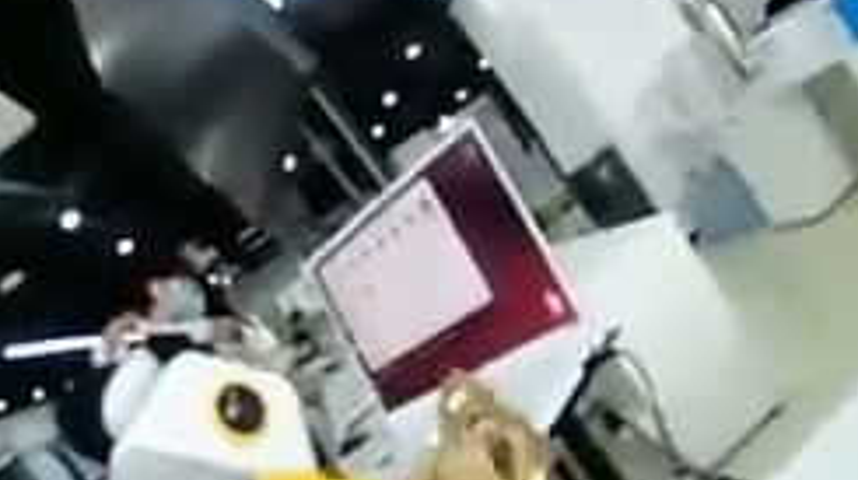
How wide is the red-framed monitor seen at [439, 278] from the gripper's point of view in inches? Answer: Probably around 8.9 inches.
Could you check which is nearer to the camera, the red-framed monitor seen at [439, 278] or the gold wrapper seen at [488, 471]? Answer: The gold wrapper is closer.
